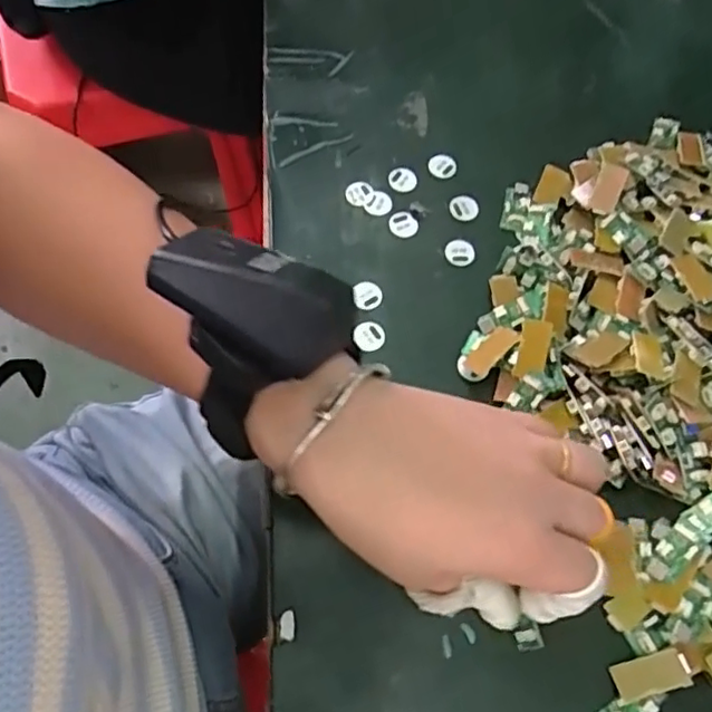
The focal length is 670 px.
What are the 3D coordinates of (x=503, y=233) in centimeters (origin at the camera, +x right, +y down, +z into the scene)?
(8.8, -7.3, 40.1)

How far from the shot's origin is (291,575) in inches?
12.14

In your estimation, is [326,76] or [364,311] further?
[326,76]

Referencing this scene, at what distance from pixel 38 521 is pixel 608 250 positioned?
1.073 feet

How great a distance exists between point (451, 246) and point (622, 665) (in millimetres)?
233

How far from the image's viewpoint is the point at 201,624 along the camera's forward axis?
0.402 m

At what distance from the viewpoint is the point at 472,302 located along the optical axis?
380mm

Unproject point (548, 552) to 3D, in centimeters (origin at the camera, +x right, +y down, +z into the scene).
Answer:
(7.1, 7.3, 24.9)

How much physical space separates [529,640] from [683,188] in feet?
0.923

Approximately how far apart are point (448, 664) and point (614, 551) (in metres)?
0.092

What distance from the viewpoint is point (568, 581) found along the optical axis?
252 millimetres

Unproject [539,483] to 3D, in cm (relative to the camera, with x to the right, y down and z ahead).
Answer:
(7.0, 4.9, 25.7)

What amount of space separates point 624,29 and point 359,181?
25.1cm

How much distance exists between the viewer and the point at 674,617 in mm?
302

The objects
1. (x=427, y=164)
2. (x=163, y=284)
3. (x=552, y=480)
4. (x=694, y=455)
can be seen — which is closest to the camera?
(x=163, y=284)

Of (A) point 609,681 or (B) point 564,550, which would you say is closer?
(B) point 564,550

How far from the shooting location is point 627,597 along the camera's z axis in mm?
309

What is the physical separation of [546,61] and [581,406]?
0.889 feet

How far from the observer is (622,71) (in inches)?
19.19

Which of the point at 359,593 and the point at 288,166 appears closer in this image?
the point at 359,593

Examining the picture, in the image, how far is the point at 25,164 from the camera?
10.63 inches

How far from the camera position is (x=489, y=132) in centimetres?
44.3

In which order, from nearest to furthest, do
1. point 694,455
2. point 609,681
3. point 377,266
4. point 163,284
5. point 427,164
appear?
point 163,284 → point 609,681 → point 694,455 → point 377,266 → point 427,164
